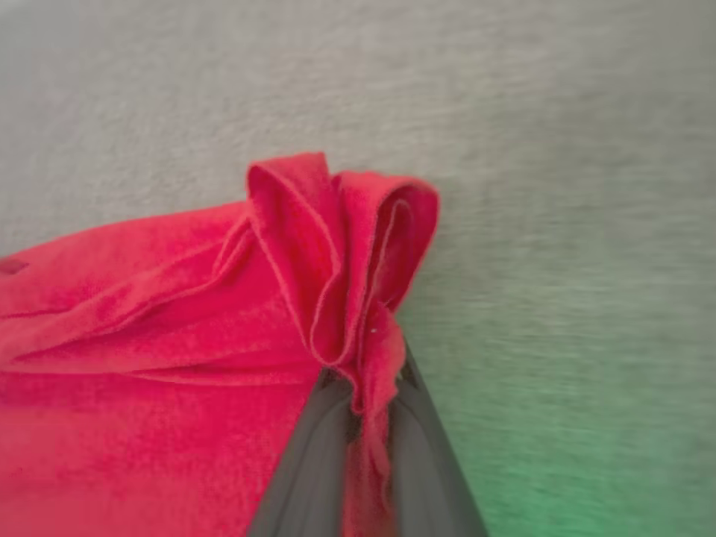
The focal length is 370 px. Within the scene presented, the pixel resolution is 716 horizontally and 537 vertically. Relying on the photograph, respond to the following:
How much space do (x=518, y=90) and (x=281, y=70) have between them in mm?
94

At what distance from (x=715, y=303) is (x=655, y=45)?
84 millimetres

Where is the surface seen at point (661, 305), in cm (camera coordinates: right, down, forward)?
(8.0, 1.0, 9.4)

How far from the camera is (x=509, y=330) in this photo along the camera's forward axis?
10.2 cm

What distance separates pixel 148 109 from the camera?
171 mm

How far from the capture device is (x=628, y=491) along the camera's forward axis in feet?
0.283

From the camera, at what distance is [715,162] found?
0.098m

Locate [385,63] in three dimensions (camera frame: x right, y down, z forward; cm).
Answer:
(1.0, -7.7, 13.9)

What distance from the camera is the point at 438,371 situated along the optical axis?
10.5 cm

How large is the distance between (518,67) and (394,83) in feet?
0.141

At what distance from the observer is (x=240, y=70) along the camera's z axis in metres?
0.160

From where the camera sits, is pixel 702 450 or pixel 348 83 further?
pixel 348 83

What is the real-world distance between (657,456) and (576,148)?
8.6 centimetres

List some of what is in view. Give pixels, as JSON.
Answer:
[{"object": "garment", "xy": [335, 247]}]

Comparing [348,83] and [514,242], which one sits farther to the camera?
[348,83]

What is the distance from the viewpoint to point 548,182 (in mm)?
109

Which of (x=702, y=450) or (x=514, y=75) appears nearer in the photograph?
(x=702, y=450)

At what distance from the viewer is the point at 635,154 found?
10.5 centimetres
